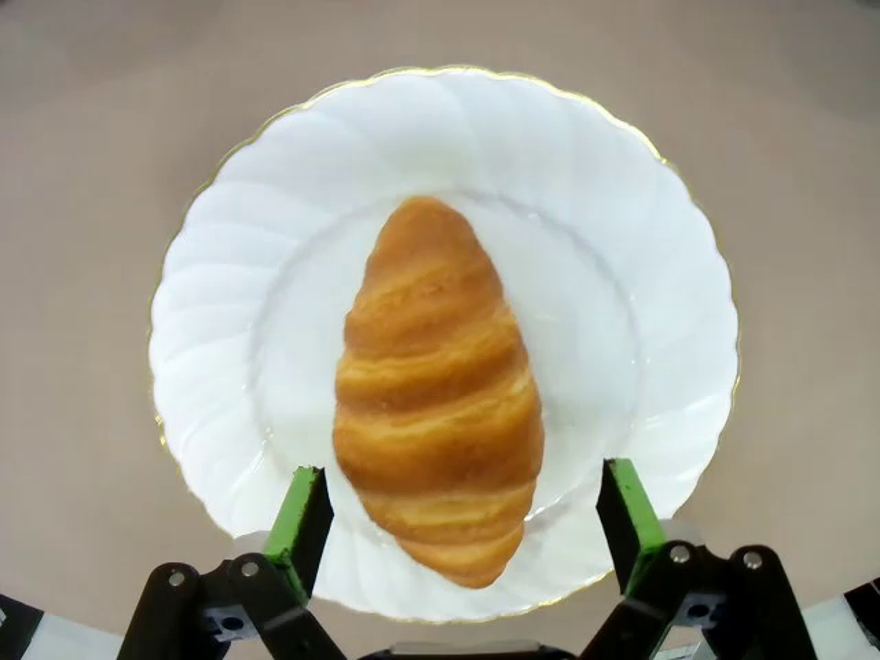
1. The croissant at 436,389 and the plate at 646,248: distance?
It comes to 8.5 centimetres.
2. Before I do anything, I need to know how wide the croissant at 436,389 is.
I'd say 6.4 centimetres.
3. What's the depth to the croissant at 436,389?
Maybe 13.8 centimetres.
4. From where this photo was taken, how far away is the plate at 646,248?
Looks like 15.5 centimetres.
